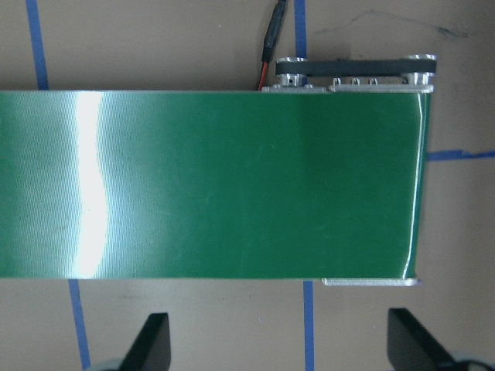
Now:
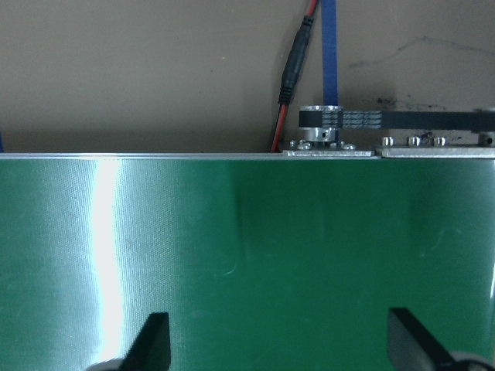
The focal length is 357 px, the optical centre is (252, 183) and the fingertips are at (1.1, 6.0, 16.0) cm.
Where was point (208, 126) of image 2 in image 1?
[208, 78]
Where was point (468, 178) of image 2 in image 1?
[392, 106]
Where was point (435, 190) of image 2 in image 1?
[369, 115]
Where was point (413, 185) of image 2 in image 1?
[352, 112]
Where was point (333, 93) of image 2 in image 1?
[303, 53]
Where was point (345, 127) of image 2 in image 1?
[308, 73]
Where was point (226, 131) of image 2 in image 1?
[222, 81]
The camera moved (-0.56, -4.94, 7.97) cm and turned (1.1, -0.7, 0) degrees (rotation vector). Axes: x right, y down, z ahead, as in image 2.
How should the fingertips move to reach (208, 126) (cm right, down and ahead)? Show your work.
Same point in image 1: (208, 78)
Lens distortion: small
With the camera's turn undone = (208, 78) rotated by (-1.1, 0.7, 0) degrees = (213, 86)
Shift in y = 86 − 126 = -40 px
Pixels from centre = 86 − 183 = -97 px
Depth = (focal length × move down − pixels from centre × move ahead) / shift = (357 × (-4.94) − (-97) × 7.97) / (-40) = (-1763.58 − (-773.09)) / (-40) = -990.49 / (-40) = 24.8 cm
Right of the camera = (x − centre x) × depth / focal length = (208 − 252) × 24.8 / 357 = -3.1 cm
Down from the camera = (y − centre y) × depth / focal length = (126 − 183) × 24.8 / 357 = -4.0 cm
Offset = (right, down, depth) − fingertips = (-3.1, -4.0, 24.8) − (1.1, 6.0, 16.0) = (-4.2, -10.0, 8.8) cm
Between the fingers? no
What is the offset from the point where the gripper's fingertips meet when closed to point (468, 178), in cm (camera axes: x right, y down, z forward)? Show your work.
Same point in image 1: (392, 106)
Lens distortion: small
With the camera's turn undone = (392, 106) rotated by (-1.1, 0.7, 0) degrees = (396, 113)
Shift in x = 396 − 468 = -72 px
Pixels from centre = 396 − 252 = 144 px
Depth = (focal length × move right − pixels from centre × move ahead) / shift = (357 × (-0.56) − 144 × 7.97) / (-72) = (-199.92 − 1147.68) / (-72) = -1347.6 / (-72) = 18.7 cm
Right of the camera = (x − centre x) × depth / focal length = (468 − 252) × 18.7 / 357 = 11.3 cm
Down from the camera = (y − centre y) × depth / focal length = (178 − 183) × 18.7 / 357 = -0.3 cm
Offset = (right, down, depth) − fingertips = (11.3, -0.3, 18.7) − (1.1, 6.0, 16.0) = (10.2, -6.3, 2.7) cm
Between the fingers? no
